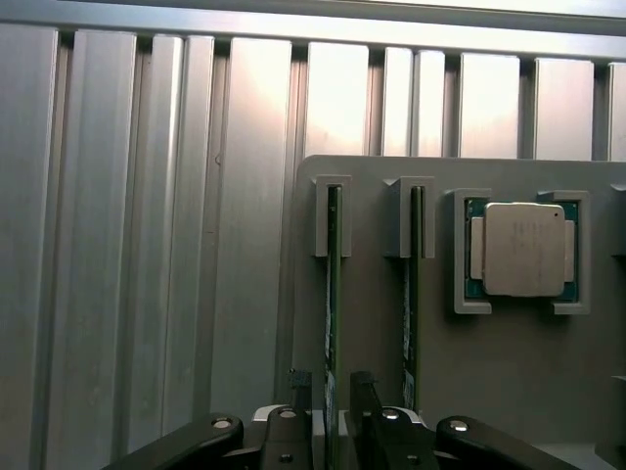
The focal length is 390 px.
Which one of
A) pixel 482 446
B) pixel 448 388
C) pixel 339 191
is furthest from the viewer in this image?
pixel 448 388

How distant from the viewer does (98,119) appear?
193 mm

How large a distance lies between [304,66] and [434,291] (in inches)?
5.21

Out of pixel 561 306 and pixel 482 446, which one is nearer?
pixel 482 446

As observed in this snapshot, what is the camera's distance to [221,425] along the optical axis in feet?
0.292

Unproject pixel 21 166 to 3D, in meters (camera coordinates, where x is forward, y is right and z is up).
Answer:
(0.191, -0.146, 0.036)

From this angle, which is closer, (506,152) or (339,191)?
(339,191)

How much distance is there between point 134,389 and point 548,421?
20.5 cm

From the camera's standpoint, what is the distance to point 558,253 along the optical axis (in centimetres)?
17.6

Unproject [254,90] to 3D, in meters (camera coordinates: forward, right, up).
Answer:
(0.196, -0.029, 0.076)

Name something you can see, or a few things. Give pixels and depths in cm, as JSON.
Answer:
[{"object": "grey holder", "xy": [373, 343], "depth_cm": 18.5}, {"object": "ram", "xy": [332, 273], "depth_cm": 16.8}, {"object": "processor chip", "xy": [523, 249], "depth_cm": 17.5}]

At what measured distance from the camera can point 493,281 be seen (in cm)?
17.5

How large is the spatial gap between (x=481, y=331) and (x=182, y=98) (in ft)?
0.621

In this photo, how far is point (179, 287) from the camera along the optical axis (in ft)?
0.629

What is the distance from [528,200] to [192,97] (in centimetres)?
17.7

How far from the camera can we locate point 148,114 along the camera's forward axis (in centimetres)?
19.6

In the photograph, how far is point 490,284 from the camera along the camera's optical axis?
0.573 ft

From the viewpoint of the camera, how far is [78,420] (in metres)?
0.188
